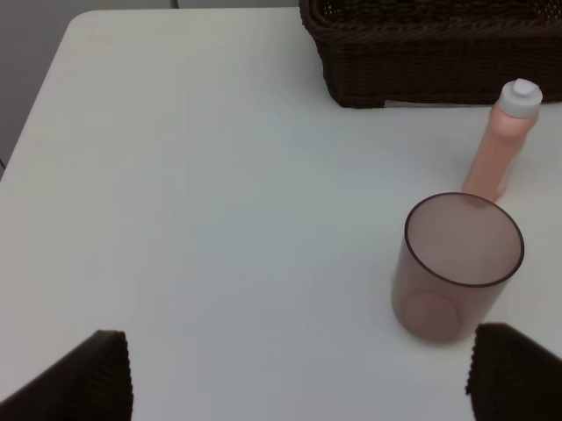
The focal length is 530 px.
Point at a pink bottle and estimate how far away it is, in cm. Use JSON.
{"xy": [502, 145], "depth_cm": 40.8}
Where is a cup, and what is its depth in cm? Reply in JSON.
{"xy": [462, 262], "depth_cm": 38.4}
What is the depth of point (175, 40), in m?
0.640
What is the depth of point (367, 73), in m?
0.507
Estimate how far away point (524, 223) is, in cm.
44.9
